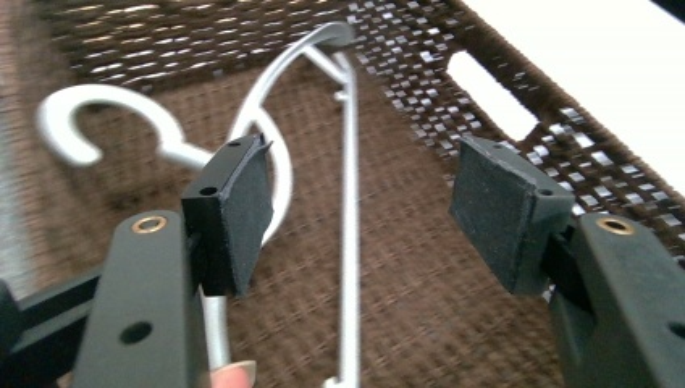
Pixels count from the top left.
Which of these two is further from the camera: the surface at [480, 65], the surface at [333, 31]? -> the surface at [333, 31]
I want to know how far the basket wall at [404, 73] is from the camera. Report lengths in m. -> 0.316 m
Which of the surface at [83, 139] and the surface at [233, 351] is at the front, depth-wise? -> the surface at [233, 351]
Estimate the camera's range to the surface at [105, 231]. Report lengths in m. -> 0.233 m
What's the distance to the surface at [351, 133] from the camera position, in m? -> 0.312 m
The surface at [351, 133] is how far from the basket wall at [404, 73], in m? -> 0.073 m
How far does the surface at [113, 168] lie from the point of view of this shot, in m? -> 0.260 m
